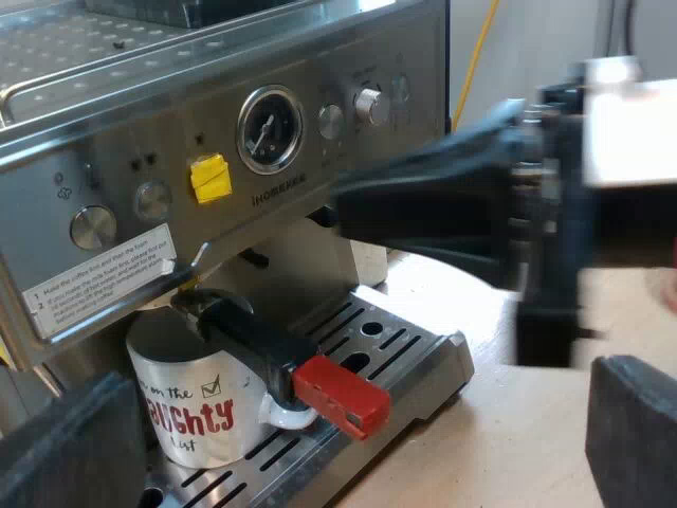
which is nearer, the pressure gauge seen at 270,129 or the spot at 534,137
the spot at 534,137

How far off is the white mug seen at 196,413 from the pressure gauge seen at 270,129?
0.189 meters

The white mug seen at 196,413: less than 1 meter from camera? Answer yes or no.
yes

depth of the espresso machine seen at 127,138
0.271 meters

